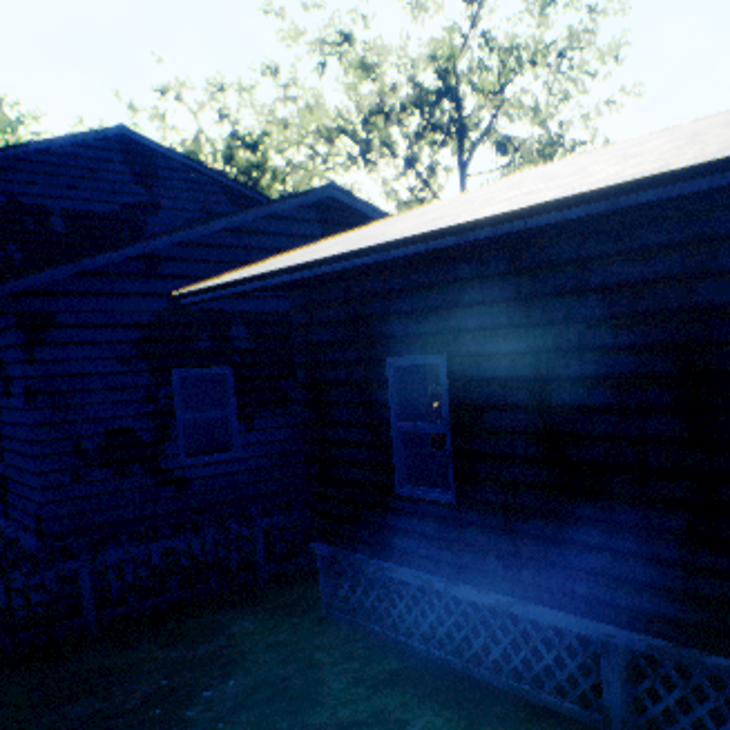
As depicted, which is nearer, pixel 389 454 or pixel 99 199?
pixel 389 454

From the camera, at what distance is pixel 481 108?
3693cm

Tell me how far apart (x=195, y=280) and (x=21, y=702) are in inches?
271

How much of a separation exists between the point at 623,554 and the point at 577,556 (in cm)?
53

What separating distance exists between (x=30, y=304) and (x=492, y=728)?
8.90 metres

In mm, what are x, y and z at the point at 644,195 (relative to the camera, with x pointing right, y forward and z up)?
(1635, 4081, 987)

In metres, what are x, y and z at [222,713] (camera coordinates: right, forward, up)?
(-1.46, 7.46, -3.64)

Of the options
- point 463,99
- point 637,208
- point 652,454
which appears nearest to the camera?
point 637,208

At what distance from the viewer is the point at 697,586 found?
511 centimetres

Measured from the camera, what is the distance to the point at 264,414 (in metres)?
13.5

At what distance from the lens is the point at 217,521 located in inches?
449

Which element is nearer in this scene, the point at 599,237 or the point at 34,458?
the point at 599,237

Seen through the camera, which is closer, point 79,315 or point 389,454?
point 389,454

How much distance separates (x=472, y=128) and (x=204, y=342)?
86.8ft

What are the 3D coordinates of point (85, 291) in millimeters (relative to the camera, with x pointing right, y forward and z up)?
(-4043, 11966, 1016)

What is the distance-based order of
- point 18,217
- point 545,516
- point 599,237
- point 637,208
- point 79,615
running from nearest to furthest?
point 637,208, point 599,237, point 545,516, point 79,615, point 18,217

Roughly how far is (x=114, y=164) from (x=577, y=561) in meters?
19.8

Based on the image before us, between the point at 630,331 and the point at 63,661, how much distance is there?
8152mm

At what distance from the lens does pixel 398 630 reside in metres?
9.14

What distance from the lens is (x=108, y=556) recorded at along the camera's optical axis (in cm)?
1049

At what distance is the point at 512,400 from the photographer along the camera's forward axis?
265 inches

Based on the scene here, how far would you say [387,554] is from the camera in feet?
28.2

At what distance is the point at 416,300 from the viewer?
785 centimetres
